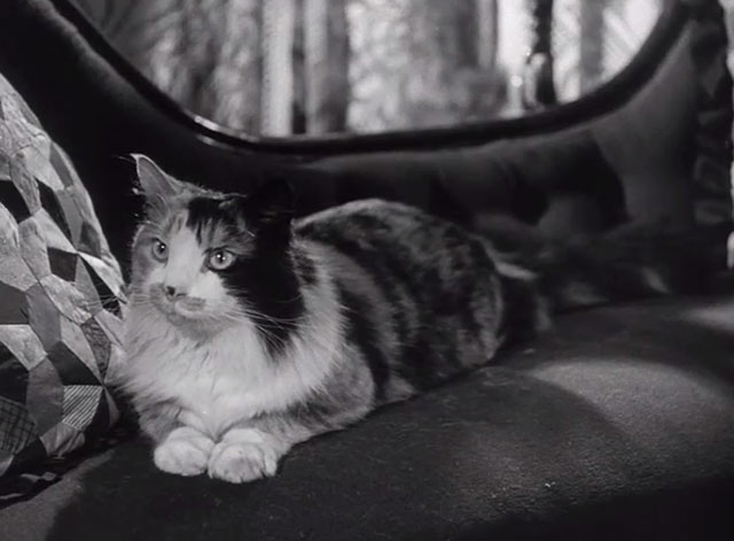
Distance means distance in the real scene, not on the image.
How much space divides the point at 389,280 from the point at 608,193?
2.16ft

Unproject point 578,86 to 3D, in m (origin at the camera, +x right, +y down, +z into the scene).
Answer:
(0.74, -0.64, 3.07)

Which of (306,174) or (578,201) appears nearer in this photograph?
(306,174)

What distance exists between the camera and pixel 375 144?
1549 mm

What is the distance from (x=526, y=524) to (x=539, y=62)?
1560 millimetres

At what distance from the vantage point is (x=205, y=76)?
9.02 ft

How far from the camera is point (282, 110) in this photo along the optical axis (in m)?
2.99

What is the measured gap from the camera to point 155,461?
855 mm

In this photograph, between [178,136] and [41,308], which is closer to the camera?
[41,308]

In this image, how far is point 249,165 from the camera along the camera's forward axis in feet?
4.17

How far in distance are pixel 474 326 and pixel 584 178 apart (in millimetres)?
530

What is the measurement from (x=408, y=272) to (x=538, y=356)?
0.71ft

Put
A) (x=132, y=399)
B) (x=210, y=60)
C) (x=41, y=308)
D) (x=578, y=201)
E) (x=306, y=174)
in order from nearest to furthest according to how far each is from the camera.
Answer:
(x=41, y=308) → (x=132, y=399) → (x=306, y=174) → (x=578, y=201) → (x=210, y=60)

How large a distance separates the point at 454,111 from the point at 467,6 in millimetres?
374

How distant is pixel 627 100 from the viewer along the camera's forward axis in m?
1.76

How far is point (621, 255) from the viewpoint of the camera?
155cm

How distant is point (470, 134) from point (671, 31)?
0.52 meters

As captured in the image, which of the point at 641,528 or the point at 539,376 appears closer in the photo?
the point at 641,528

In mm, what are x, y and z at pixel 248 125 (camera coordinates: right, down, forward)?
(-387, -471, 2852)

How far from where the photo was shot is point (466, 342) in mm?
1238

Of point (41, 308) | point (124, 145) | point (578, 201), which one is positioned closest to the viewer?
point (41, 308)

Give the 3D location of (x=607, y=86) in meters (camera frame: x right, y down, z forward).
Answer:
(0.49, -0.37, 1.78)

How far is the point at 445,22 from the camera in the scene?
10.1 feet
